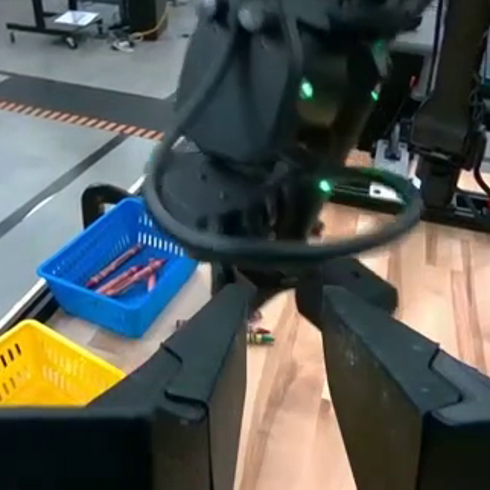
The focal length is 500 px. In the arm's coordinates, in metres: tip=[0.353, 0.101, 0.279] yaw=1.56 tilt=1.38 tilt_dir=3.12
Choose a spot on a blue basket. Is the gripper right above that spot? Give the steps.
Blue basket: pixel (127, 312)
Going straight down, the gripper lands: below the picture
Gap right in the picture ≈ -0.102 m
Gap up in the picture ≈ 0.247 m
Picture right, in the arm's axes = (cos(yaw), sin(yaw)) = (cos(1.56), sin(1.56)) = (0.011, 1.000)
Picture up, in the arm's axes = (-sin(yaw), cos(yaw)) = (-1.000, 0.011)
Move = gap right · picture right + gap up · picture up = -0.102 · (0.011, 1.000) + 0.247 · (-1.000, 0.011) = (-0.248, -0.099) m
Target = tip + move = (0.353, 0.101) + (-0.248, -0.099) = (0.105, 0.002) m
Distance to move = √((-0.248)² + (-0.099)²) = 0.267 m
Lined up (within 0.02 m)? 0.267 ≥ 0.02, so no
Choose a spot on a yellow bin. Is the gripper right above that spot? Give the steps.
Yellow bin: pixel (32, 370)
Going straight down, the gripper lands: below the picture
Gap right in the picture ≈ -0.175 m
Gap up in the picture ≈ 0.204 m
Picture right, in the arm's axes = (cos(yaw), sin(yaw)) = (cos(1.56), sin(1.56)) = (0.011, 1.000)
Picture up, in the arm's axes = (-sin(yaw), cos(yaw)) = (-1.000, 0.011)
Move = gap right · picture right + gap up · picture up = -0.175 · (0.011, 1.000) + 0.204 · (-1.000, 0.011) = (-0.206, -0.173) m
Target = tip + move = (0.353, 0.101) + (-0.206, -0.173) = (0.147, -0.072) m
Distance to move = √((-0.206)² + (-0.173)²) = 0.269 m
Lined up (within 0.02 m)? 0.269 ≥ 0.02, so no
